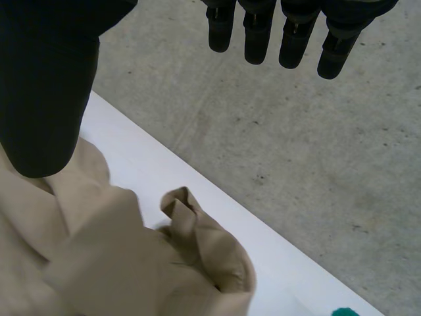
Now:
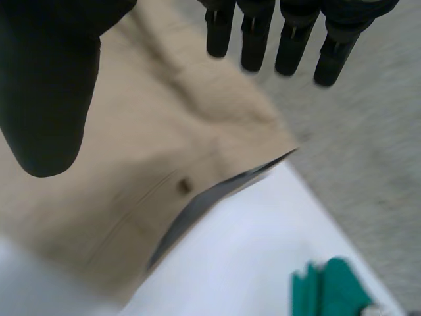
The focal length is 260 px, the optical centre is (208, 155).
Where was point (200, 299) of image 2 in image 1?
out of view
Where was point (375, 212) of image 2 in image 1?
[354, 240]
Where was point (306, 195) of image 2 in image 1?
[280, 242]
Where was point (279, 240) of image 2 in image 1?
[269, 306]
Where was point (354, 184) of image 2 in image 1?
[323, 217]
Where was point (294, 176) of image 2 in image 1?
[262, 225]
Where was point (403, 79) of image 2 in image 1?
[329, 105]
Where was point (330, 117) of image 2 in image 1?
[277, 155]
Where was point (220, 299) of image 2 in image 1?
out of view
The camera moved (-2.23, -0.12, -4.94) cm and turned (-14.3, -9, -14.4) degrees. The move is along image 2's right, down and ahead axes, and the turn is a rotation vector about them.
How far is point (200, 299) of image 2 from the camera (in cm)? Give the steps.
Match in image 1: out of view, so can't triangulate
Depth by eye ≈ 37.6 cm
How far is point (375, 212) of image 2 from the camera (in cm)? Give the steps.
Match in image 1: (354, 240)
Lens distortion: small
Without the rotation = (354, 240) rotated by (14.3, 9, 14.4) degrees = (381, 217)
Disparity in x = 381 - 375 = 6 px, too small to triangulate
Depth by eye ≈ 54.0 cm
